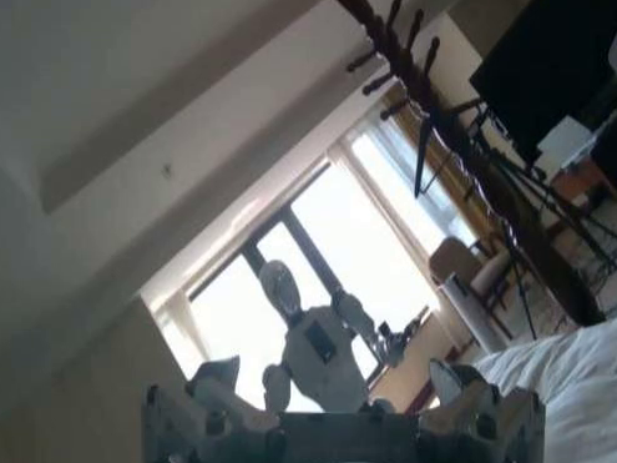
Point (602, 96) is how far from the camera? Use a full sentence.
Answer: The depth of point (602, 96) is 3.45 meters.
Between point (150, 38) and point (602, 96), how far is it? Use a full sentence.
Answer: The direct distance between point (602, 96) and point (150, 38) works out to 3.65 meters.
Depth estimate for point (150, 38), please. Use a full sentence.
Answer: Point (150, 38) sits 2.32 meters from the camera.
